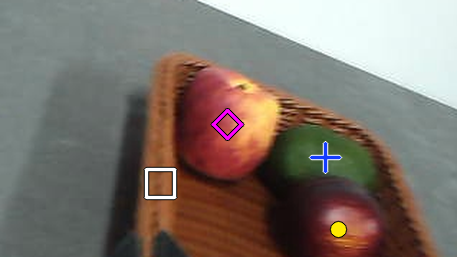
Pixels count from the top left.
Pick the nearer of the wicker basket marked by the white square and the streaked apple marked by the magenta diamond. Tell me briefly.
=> The wicker basket is the nearer one.
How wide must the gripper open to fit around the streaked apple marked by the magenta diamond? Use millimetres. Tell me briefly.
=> Around 68 mm, I'd say.
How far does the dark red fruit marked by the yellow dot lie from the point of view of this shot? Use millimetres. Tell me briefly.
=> That's 394 mm.
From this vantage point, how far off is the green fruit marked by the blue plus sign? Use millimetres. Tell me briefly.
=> 453 mm or so.
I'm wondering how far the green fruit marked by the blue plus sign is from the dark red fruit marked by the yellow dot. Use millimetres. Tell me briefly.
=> approx 70 mm
